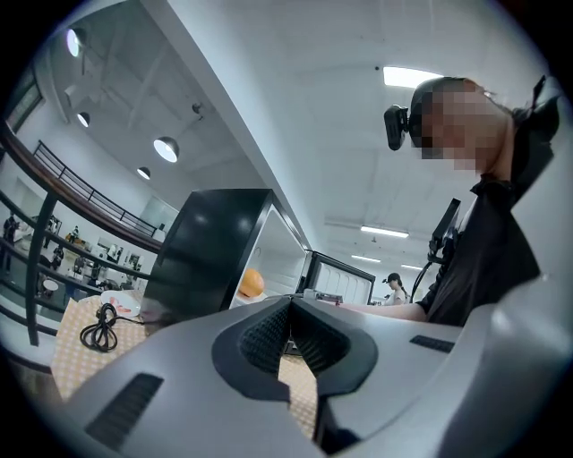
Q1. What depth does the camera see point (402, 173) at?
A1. 90.8 in

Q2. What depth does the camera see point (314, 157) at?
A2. 110.5 in

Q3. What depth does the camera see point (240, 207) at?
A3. 11.2 in

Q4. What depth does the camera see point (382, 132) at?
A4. 71.3 in

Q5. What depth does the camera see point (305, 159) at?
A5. 97.3 in

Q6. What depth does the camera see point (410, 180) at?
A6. 91.3 in

